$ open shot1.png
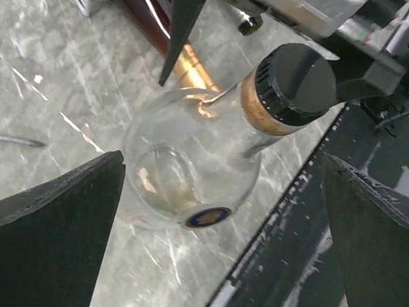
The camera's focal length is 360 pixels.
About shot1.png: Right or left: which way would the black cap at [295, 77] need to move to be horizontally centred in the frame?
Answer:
Left.
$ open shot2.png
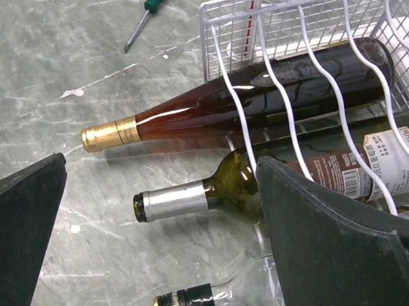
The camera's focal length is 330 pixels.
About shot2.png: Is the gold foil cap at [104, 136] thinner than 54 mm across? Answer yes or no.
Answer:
Yes.
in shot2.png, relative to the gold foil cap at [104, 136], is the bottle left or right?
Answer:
Right.
